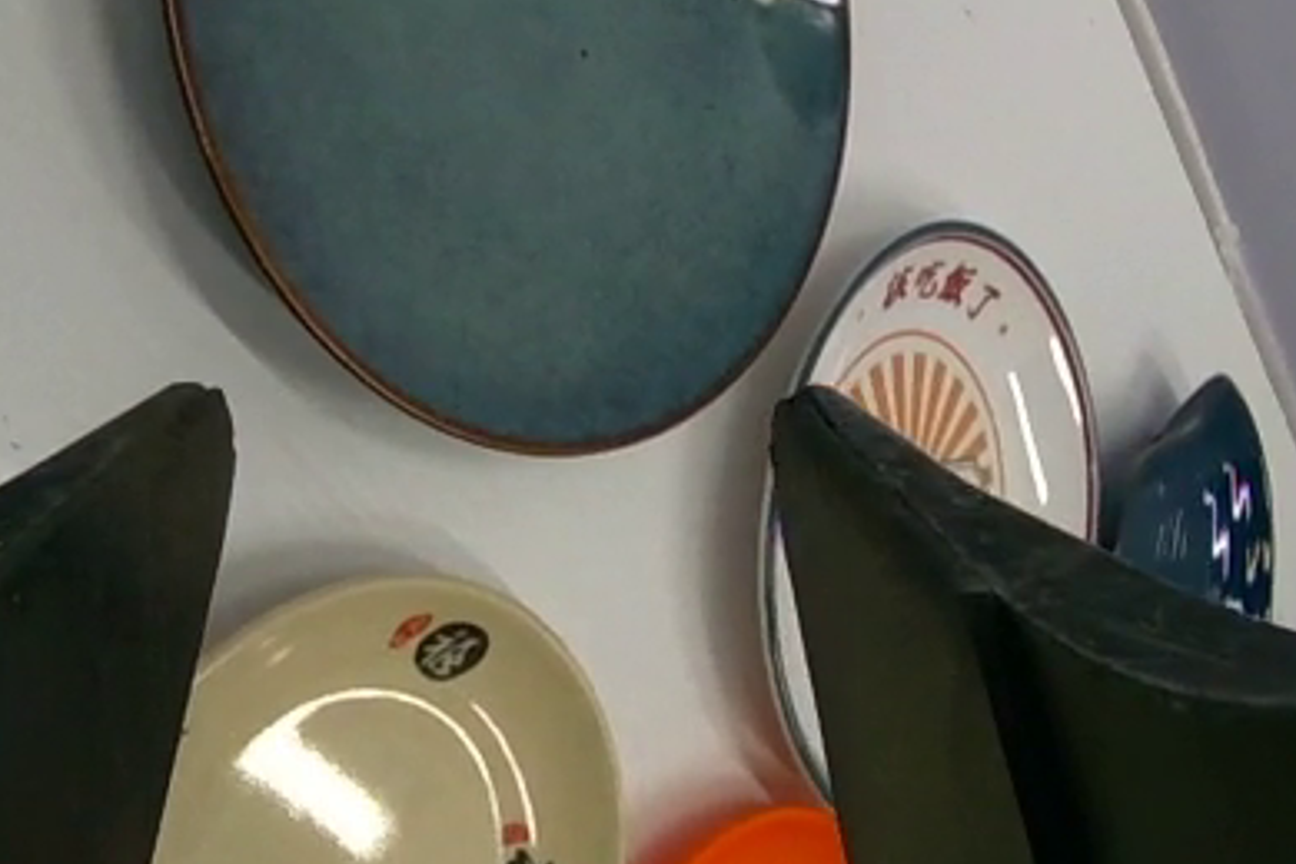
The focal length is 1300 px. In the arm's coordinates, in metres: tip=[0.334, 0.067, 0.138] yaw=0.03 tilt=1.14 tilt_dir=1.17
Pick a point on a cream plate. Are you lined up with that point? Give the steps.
Cream plate: at (380, 815)
Going straight down, the gripper lands at: (57, 399)
Gap right in the image ≈ 0.074 m
Gap up in the image ≈ -0.092 m
Image right, in the arm's axes = (cos(yaw), sin(yaw)) = (cos(0.03), sin(0.03)) = (1.000, 0.030)
Image up, in the arm's axes = (-sin(yaw), cos(yaw)) = (-0.030, 1.000)
Move = gap right · image right + gap up · image up = 0.074 · (1.000, 0.030) + (-0.092) · (-0.030, 1.000) = (0.077, -0.090) m
Goal = tip + move = (0.334, 0.067) + (0.077, -0.090) = (0.411, -0.023) m
Distance to move = √(0.077² + (-0.090)²) = 0.118 m
Lined up (within 0.02 m)? 0.118 ≥ 0.02, so no
